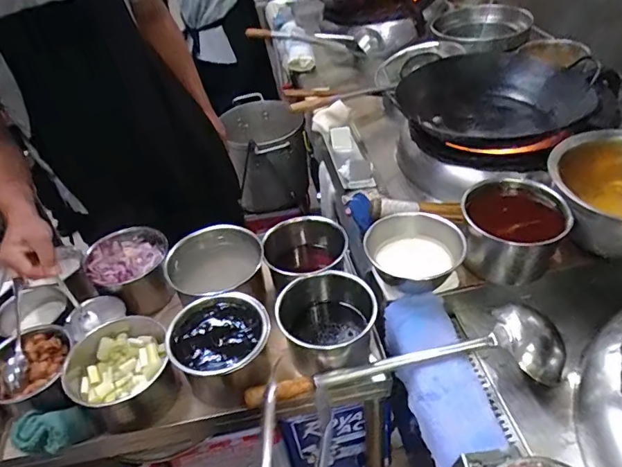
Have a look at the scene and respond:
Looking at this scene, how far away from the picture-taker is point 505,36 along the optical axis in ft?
4.689

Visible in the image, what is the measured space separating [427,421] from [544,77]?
35.65 inches

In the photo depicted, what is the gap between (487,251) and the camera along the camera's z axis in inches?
32.73

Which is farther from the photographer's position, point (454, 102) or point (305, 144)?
point (305, 144)

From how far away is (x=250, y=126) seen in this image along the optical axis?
1.741m

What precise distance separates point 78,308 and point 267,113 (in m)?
1.076

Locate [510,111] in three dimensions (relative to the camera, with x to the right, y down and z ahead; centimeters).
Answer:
(49.1, -29.9, 117.2)

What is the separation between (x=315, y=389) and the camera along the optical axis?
72.3 centimetres

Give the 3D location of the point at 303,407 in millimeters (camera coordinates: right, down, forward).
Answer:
(-12, 268, 736)

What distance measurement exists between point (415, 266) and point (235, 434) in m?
0.477

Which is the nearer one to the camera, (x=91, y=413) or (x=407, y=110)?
(x=91, y=413)

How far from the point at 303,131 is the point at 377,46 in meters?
0.424

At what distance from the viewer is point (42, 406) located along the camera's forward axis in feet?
2.318

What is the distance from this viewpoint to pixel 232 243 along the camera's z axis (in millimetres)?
937

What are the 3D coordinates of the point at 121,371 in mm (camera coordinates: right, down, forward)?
(-303, 220, 762)

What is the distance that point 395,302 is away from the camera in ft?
2.742

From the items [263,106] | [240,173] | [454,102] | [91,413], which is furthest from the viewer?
[263,106]

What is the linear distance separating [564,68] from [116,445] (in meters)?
1.230

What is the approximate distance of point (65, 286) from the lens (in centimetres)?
86.8

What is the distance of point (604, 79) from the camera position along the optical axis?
110.6cm

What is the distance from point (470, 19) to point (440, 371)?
122.4 cm

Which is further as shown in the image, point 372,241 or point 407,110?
point 407,110

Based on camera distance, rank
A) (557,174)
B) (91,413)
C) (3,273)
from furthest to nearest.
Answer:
(3,273) > (557,174) > (91,413)
